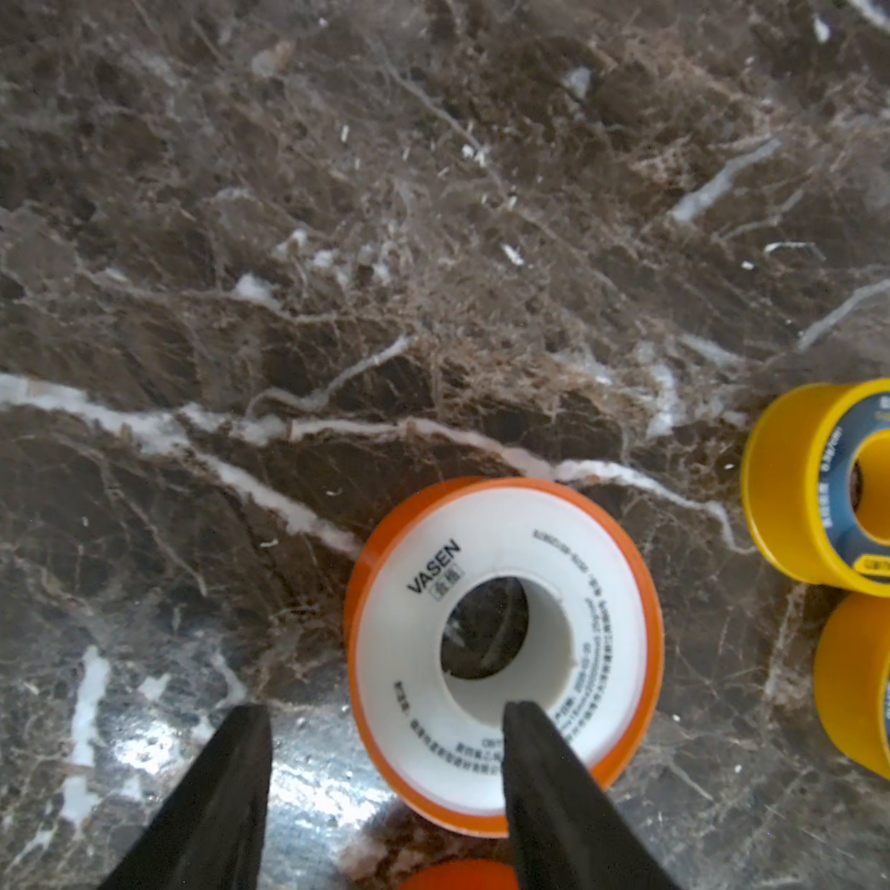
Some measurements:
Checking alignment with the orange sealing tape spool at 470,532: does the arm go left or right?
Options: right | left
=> right
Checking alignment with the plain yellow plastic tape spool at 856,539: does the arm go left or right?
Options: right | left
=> right
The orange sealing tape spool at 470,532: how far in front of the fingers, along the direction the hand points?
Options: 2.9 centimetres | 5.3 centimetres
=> 2.9 centimetres
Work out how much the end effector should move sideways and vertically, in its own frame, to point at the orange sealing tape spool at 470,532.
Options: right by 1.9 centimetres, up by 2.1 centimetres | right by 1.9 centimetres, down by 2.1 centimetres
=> right by 1.9 centimetres, up by 2.1 centimetres
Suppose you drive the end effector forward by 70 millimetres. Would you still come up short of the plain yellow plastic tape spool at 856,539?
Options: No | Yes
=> No
